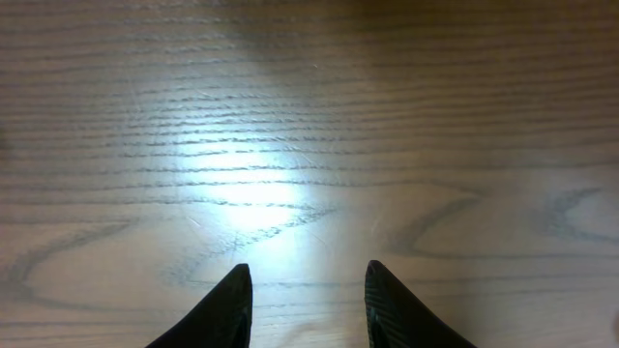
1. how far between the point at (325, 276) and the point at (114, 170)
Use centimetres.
13.6 cm.
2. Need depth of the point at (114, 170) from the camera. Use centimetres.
15.3 cm.
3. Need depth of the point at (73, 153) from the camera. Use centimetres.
14.7 cm.
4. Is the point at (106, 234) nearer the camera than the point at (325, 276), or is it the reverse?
The point at (106, 234).
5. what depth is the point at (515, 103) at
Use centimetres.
15.5 cm.
